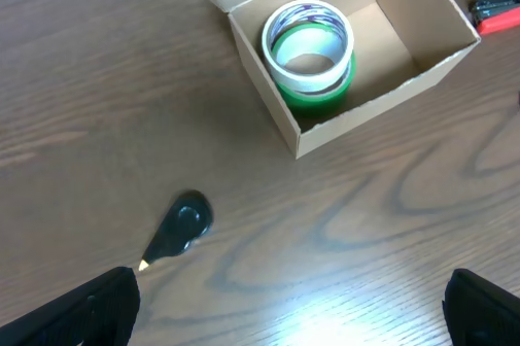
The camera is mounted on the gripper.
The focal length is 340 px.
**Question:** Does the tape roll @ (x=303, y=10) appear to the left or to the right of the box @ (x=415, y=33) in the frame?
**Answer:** Left.

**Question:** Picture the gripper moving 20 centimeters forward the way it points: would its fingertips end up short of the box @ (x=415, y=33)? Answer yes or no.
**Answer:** Yes.

